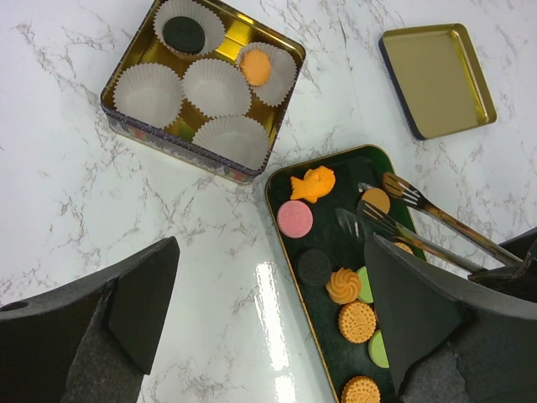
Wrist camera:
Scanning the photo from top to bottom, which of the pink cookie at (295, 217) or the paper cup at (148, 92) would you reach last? the pink cookie
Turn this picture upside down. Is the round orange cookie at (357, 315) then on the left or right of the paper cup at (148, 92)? left
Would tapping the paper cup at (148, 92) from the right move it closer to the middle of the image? no
